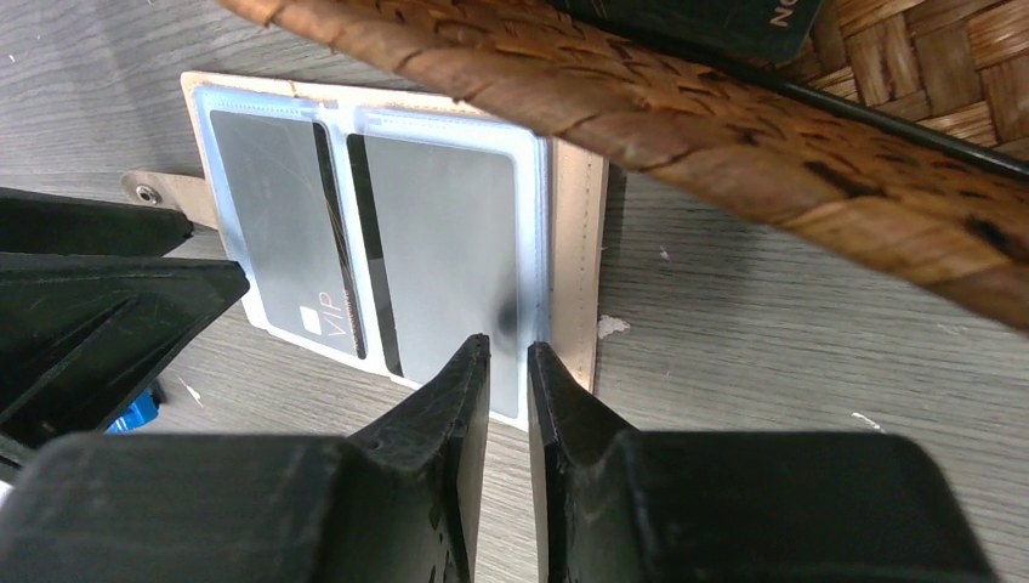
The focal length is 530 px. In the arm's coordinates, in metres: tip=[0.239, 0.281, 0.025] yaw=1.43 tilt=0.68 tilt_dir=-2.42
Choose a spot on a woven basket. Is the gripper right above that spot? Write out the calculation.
Woven basket: at (799, 169)
Where the gripper would land: (517, 343)
Gap right in the picture ≈ 0.065 m
Gap up in the picture ≈ 0.073 m
Picture right, in the arm's axes = (cos(yaw), sin(yaw)) = (cos(1.43), sin(1.43)) = (0.140, 0.990)
Picture up, in the arm's axes = (-sin(yaw), cos(yaw)) = (-0.990, 0.140)
Move = gap right × picture right + gap up × picture up = 0.065 × (0.140, 0.990) + 0.073 × (-0.990, 0.140) = (-0.063, 0.075) m
Goal = tip + move = (0.239, 0.281) + (-0.063, 0.075) = (0.176, 0.356) m
Length of the move = √((-0.063)² + 0.075²) = 0.098 m
Lined up (within 0.02 m)? 0.098 ≥ 0.02, so no
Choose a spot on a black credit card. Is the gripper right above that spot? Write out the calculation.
Black credit card: at (759, 29)
Where the gripper would land: (517, 343)
Gap right in the picture ≈ 0.052 m
Gap up in the picture ≈ 0.082 m
Picture right, in the arm's axes = (cos(yaw), sin(yaw)) = (cos(1.43), sin(1.43)) = (0.140, 0.990)
Picture up, in the arm's axes = (-sin(yaw), cos(yaw)) = (-0.990, 0.140)
Move = gap right × picture right + gap up × picture up = 0.052 × (0.140, 0.990) + 0.082 × (-0.990, 0.140) = (-0.074, 0.063) m
Goal = tip + move = (0.239, 0.281) + (-0.074, 0.063) = (0.165, 0.344) m
Length of the move = √((-0.074)² + 0.063²) = 0.097 m
Lined up (within 0.02 m)? 0.097 ≥ 0.02, so no
